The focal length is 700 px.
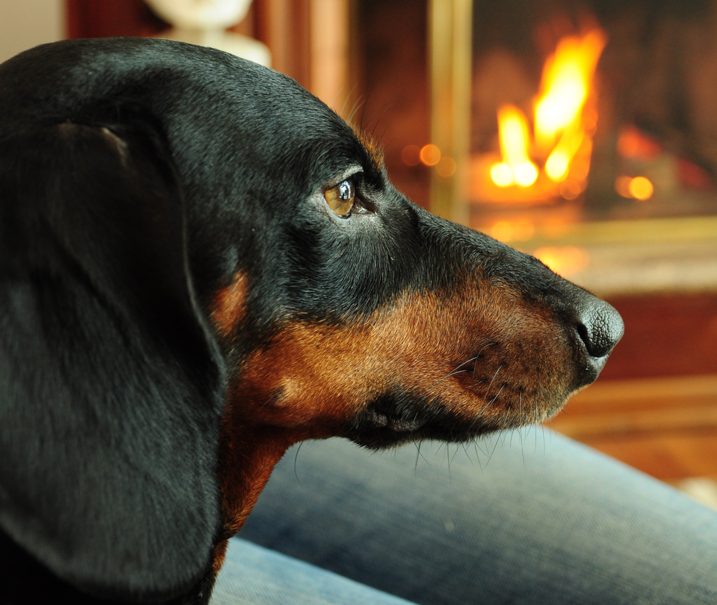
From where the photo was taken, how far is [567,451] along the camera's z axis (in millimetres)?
1190

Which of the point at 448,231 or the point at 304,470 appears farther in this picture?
the point at 304,470

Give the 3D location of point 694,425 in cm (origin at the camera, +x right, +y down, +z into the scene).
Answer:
(127, 46, 263)

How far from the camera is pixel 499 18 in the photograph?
2.51 meters

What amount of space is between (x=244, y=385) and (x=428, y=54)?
6.40 feet

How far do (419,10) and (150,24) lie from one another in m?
0.91

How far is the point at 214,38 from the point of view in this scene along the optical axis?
76.4 inches

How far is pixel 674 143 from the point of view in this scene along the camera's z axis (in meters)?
2.75

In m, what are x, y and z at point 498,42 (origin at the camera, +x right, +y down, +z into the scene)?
(0.51, -0.95, 2.54)

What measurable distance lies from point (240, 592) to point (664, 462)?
1.99 metres

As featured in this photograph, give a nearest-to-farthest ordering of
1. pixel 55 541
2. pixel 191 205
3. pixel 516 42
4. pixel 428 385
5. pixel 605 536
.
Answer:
pixel 55 541
pixel 191 205
pixel 428 385
pixel 605 536
pixel 516 42

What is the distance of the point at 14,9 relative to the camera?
6.82 ft

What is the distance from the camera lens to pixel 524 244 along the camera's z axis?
8.61ft

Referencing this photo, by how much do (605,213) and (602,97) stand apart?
441 millimetres

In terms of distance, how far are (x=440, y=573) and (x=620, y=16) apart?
7.56 ft

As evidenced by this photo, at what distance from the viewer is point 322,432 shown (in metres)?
0.85

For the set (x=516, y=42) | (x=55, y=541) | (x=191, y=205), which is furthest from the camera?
(x=516, y=42)

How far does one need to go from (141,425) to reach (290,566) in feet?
1.43

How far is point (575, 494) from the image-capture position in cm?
107

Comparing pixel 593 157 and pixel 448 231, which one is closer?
pixel 448 231

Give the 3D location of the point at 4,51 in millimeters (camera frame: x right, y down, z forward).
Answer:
(-1067, -756, 2096)

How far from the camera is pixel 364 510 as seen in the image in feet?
3.60

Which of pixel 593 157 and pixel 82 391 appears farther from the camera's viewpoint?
pixel 593 157
